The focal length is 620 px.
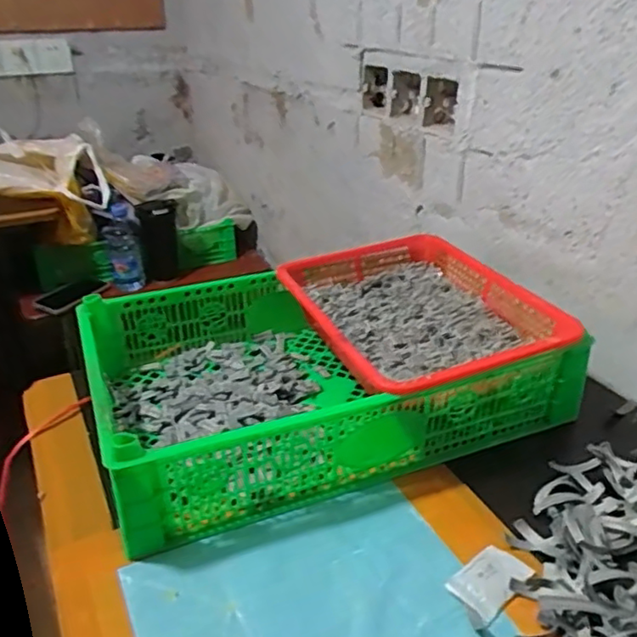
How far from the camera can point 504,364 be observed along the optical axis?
568mm

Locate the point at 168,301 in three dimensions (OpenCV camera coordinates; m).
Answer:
(-0.171, -0.020, 0.710)

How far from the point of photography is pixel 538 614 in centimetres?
44.9

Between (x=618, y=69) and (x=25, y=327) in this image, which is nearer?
(x=618, y=69)

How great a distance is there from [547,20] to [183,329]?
1.746ft

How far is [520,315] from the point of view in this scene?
2.220ft

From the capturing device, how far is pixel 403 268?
0.803 meters

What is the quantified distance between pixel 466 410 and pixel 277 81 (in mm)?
925

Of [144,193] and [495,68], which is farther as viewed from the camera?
[144,193]

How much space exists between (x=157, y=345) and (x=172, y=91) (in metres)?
1.283

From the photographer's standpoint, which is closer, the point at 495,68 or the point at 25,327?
the point at 495,68

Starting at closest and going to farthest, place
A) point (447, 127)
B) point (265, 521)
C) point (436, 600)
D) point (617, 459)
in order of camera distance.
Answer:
point (436, 600)
point (265, 521)
point (617, 459)
point (447, 127)

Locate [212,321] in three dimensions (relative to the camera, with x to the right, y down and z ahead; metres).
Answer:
(-0.127, 0.004, 0.746)

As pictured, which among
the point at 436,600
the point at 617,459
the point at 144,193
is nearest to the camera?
the point at 436,600

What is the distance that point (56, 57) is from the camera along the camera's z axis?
5.258 ft

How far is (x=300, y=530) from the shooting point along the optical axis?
1.725 ft

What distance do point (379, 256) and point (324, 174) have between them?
484 millimetres

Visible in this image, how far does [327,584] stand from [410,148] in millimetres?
686

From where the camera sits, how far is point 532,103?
72.6cm

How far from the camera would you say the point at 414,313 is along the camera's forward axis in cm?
73.2

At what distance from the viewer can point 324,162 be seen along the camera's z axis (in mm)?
1222

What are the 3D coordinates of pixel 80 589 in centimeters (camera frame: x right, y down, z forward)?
(-17.9, 20.4, 46.7)

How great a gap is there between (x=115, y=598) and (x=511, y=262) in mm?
604
